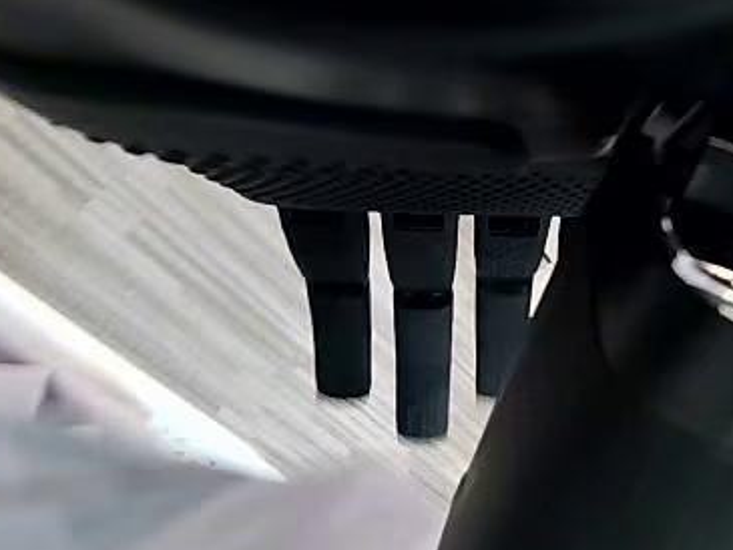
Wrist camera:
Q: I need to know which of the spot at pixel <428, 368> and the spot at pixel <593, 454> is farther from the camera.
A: The spot at pixel <428, 368>
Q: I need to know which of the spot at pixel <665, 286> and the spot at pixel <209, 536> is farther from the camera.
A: The spot at pixel <209, 536>
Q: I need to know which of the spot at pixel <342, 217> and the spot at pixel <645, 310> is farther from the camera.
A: The spot at pixel <342, 217>
